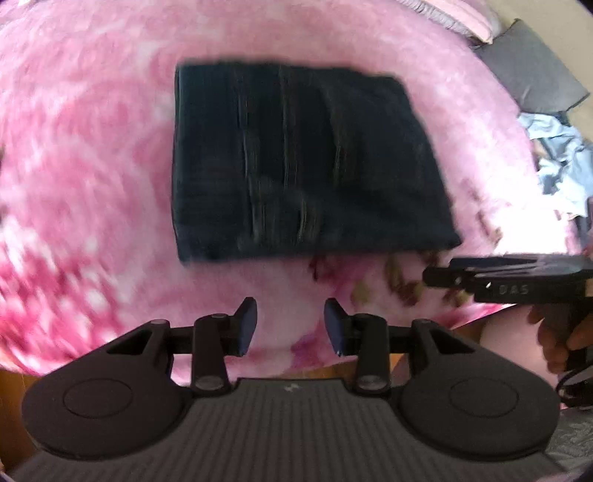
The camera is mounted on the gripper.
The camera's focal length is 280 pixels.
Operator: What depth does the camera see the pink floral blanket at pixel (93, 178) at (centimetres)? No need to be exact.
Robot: Its depth is about 19 cm.
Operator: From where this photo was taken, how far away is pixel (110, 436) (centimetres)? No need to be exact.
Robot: The camera is 4 cm from pixel (110, 436).
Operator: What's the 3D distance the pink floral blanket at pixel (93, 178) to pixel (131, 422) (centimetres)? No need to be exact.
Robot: Roughly 22 cm in a straight line.
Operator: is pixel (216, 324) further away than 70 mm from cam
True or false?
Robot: true
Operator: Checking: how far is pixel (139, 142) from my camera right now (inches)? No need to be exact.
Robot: Looks like 9 in.
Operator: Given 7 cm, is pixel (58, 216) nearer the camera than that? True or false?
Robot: false
